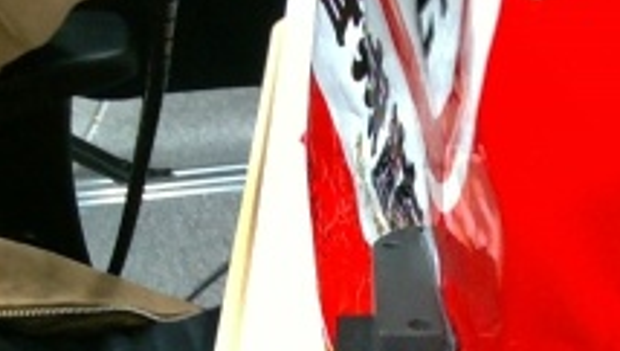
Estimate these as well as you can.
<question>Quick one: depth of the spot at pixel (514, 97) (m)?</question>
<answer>The depth of the spot at pixel (514, 97) is 0.065 m.</answer>
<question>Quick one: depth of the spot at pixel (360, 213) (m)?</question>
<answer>The depth of the spot at pixel (360, 213) is 0.147 m.</answer>
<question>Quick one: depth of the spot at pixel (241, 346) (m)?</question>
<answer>The depth of the spot at pixel (241, 346) is 0.239 m.</answer>
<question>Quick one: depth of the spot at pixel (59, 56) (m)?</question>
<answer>The depth of the spot at pixel (59, 56) is 0.391 m.</answer>
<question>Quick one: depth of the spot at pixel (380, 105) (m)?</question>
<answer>The depth of the spot at pixel (380, 105) is 0.116 m.</answer>
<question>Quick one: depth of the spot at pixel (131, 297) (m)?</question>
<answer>The depth of the spot at pixel (131, 297) is 0.402 m.</answer>
